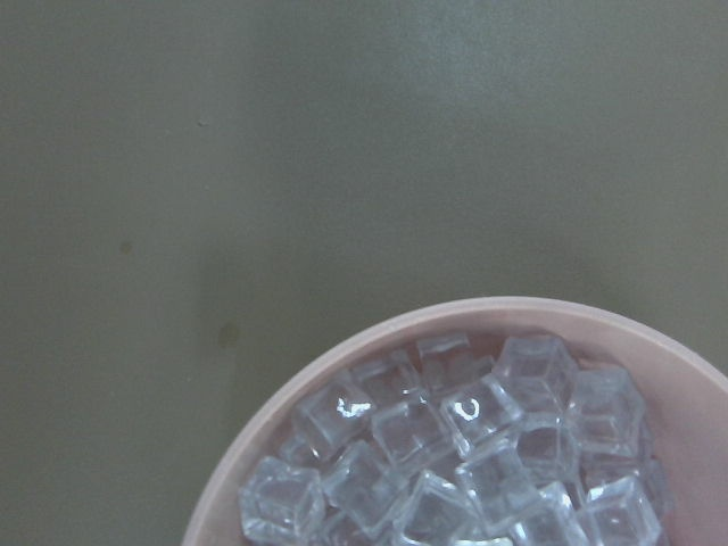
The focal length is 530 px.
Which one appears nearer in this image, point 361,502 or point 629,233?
point 361,502

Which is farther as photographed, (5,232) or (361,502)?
(5,232)

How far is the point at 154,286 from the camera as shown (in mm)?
254

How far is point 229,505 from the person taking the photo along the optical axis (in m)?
0.180

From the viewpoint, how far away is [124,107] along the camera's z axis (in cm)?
25.8

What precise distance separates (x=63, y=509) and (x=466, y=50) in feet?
0.974

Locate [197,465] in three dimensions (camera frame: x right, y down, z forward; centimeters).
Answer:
(-8.0, 9.3, 25.1)

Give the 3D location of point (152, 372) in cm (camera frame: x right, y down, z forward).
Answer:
(-10.2, 4.9, 25.3)

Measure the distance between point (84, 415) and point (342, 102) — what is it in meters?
0.196

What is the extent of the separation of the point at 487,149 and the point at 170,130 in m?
0.157

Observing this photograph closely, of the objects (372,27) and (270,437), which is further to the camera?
(372,27)

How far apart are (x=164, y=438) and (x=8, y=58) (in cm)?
20.1

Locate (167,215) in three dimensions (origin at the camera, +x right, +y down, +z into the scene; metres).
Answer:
(-0.096, -0.027, 0.256)

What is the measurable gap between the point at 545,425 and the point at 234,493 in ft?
0.380

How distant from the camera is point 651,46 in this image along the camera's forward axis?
0.269m

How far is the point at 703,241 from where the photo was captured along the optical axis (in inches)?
10.46

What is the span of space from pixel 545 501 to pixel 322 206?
0.526ft

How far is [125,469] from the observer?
250mm

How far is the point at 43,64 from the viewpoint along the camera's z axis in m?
0.257

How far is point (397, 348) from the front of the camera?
0.651ft

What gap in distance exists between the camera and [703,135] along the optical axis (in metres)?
0.268
